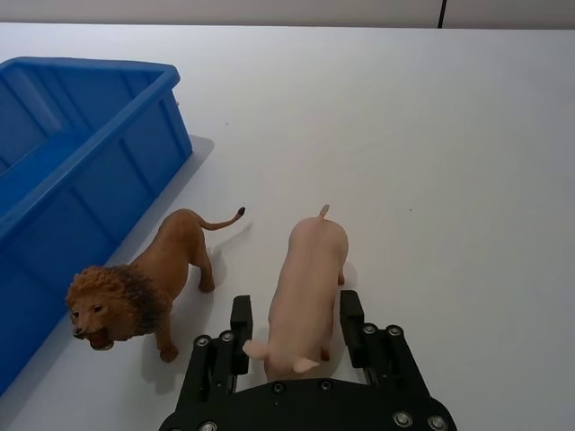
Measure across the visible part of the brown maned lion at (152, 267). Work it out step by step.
Actual size ≈ 7.9 cm
Edges: (107, 349), (185, 208)
Size in pixels = √((185 − 107)² + (349 − 208)²) = 161 px
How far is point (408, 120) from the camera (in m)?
0.298
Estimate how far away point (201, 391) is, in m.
0.121
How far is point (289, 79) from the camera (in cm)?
36.9
